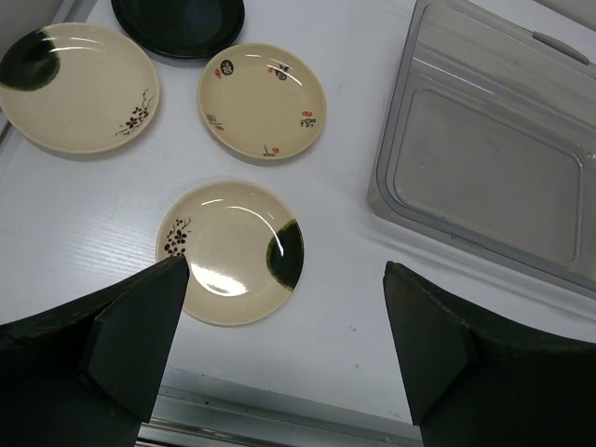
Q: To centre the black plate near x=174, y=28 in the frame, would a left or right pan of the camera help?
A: left
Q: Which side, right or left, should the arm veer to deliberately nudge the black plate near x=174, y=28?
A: left
